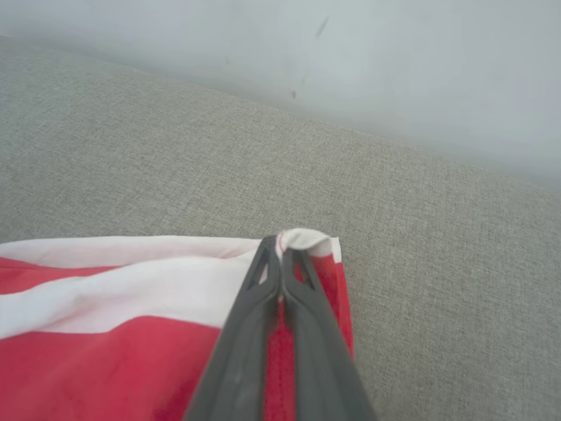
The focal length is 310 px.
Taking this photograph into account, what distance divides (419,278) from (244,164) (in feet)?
0.454

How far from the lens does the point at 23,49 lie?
1.005 ft

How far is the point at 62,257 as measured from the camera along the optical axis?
0.178 metres

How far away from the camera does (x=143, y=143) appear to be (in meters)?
0.230

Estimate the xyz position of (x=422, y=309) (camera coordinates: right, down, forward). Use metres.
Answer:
(0.079, 0.055, 0.159)

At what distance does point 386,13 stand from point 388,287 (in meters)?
0.263

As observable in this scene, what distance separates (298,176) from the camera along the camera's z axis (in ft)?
0.705

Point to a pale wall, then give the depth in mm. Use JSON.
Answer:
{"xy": [389, 52], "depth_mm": 315}

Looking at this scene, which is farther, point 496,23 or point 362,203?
point 496,23

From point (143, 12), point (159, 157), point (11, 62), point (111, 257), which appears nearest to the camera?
point (111, 257)

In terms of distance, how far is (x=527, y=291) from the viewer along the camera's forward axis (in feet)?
0.544

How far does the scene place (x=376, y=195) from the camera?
0.677 ft

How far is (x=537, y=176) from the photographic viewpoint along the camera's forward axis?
1.134ft

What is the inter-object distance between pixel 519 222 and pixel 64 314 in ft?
0.921

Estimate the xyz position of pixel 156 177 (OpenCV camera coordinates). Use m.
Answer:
(-0.085, -0.022, 0.210)

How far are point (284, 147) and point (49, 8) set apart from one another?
18.28 inches

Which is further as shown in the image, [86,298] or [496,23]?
[496,23]

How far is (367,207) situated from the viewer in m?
0.200
